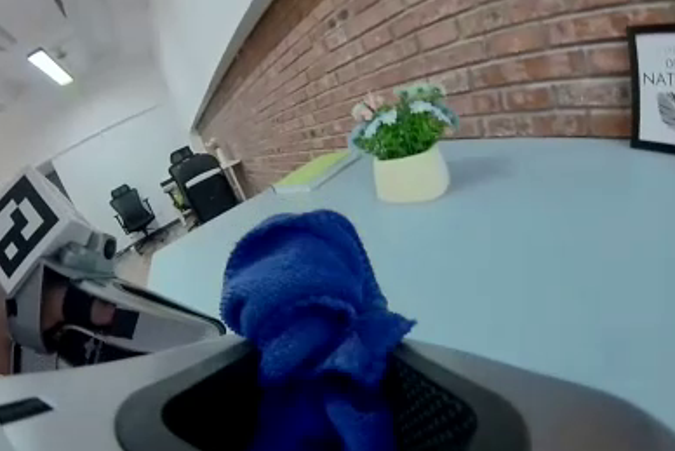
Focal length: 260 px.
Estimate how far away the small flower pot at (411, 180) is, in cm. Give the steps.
Physical size ≈ 12.1 cm
Edges: (377, 185), (448, 169)
Apparent size = √((448 - 377)² + (185 - 169)²) = 73 px
Depth = focal length × physical size / apparent size = 260 × 12.1 / 73 = 43.1 cm
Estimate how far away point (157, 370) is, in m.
0.068
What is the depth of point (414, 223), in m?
0.367
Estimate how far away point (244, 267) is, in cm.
10.1
